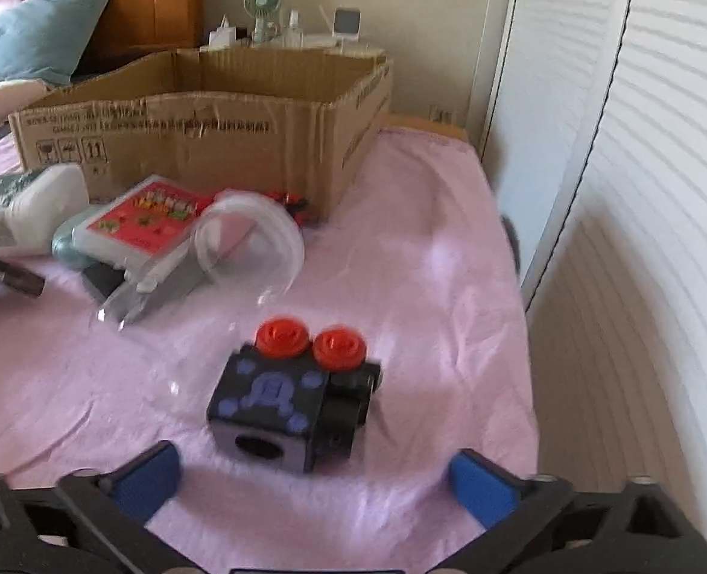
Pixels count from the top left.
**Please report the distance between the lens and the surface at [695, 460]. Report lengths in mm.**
It's roughly 245 mm from the lens.

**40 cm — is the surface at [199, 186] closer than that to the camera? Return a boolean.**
true

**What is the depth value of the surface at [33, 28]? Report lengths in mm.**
792 mm from the camera.

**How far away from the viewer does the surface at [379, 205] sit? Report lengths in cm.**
Maybe 30.1 cm.

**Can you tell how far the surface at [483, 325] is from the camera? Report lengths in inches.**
It's roughly 8.1 in from the lens.

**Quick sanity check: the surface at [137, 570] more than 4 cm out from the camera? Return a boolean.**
true

